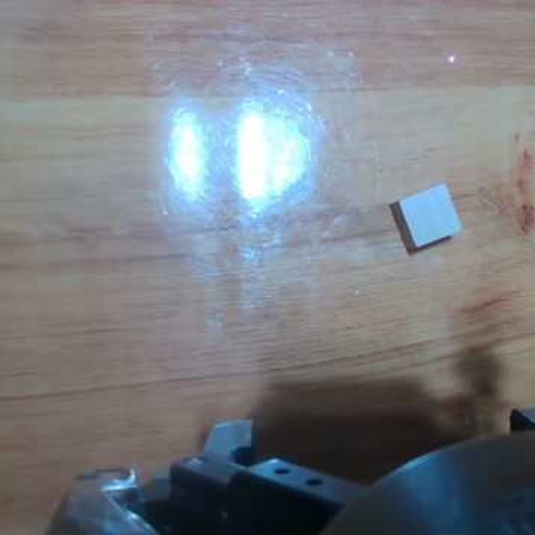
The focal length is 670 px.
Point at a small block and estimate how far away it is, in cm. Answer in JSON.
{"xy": [427, 208], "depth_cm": 39.9}
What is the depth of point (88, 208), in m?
0.43
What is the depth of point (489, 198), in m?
0.43
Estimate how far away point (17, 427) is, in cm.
43.1
